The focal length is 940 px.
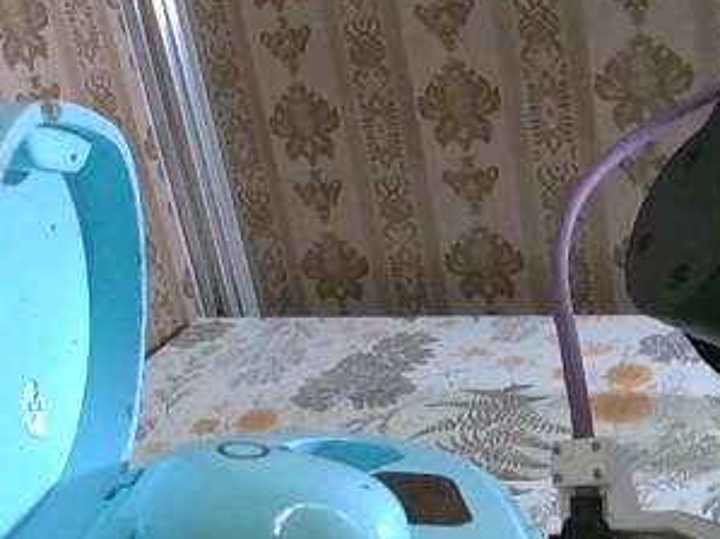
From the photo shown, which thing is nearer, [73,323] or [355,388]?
[73,323]

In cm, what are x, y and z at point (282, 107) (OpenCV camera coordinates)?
(-6.8, -14.2, 82.1)

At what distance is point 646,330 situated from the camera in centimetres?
67.6

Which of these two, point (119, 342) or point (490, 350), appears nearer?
point (119, 342)

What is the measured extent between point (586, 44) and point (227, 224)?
0.362 meters

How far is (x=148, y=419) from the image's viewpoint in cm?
68.7

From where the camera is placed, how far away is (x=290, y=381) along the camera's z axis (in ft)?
2.314

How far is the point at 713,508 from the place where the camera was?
1.559 ft

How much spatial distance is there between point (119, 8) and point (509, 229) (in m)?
0.384

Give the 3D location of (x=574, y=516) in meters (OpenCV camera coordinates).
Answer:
(0.069, 0.080, 0.307)

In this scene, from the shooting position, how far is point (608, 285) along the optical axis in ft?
2.500

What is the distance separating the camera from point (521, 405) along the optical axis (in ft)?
1.992

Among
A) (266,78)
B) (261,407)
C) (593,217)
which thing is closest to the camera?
(261,407)

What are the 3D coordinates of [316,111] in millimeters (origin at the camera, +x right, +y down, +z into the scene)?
(-38, -135, 808)

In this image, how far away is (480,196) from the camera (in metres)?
0.776

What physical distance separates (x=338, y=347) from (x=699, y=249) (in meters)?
0.520

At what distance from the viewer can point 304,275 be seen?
88.0cm

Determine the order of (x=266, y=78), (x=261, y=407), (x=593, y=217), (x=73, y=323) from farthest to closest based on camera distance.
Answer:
(x=266, y=78) → (x=593, y=217) → (x=261, y=407) → (x=73, y=323)

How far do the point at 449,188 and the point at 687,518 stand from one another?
0.505 meters

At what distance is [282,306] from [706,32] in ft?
1.453

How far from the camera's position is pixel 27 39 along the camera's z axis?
70.7 centimetres

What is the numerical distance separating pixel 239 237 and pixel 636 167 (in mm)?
366

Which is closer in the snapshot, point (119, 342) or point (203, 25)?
point (119, 342)
